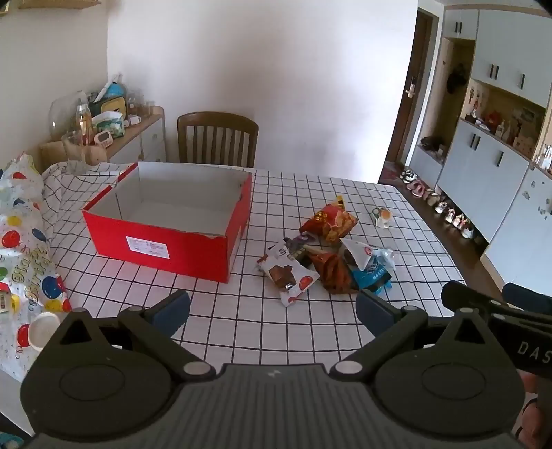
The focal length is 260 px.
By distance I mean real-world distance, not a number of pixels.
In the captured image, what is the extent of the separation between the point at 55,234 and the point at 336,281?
0.600m

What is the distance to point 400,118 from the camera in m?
2.652

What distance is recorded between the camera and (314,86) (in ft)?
3.702

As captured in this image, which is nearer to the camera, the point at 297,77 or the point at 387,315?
the point at 387,315

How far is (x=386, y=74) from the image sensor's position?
1.063 metres

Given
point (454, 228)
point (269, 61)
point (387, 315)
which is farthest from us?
point (454, 228)

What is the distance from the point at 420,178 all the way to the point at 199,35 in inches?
104.40

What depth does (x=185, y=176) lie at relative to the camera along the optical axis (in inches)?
20.73

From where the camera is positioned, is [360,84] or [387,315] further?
[360,84]

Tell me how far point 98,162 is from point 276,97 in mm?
873

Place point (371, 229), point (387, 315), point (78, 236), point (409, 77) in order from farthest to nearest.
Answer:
point (409, 77) > point (371, 229) > point (78, 236) > point (387, 315)

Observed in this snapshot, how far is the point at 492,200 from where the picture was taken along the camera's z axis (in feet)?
5.065

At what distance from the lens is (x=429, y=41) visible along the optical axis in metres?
1.954

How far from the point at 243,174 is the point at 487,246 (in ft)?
7.029

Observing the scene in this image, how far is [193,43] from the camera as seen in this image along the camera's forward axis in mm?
962

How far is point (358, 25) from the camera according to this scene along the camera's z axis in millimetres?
907

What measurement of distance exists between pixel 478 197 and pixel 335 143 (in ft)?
4.990

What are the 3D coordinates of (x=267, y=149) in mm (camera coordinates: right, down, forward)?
(-28, -430, 1338)

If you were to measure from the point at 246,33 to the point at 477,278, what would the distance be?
87.18 inches

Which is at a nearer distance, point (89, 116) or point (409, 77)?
point (89, 116)

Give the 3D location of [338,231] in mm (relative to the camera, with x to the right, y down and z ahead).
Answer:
(128, 3, 493)

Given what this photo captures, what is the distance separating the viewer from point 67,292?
0.337 m

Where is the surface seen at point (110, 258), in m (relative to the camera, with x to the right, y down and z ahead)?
(-0.306, 0.053, 0.415)
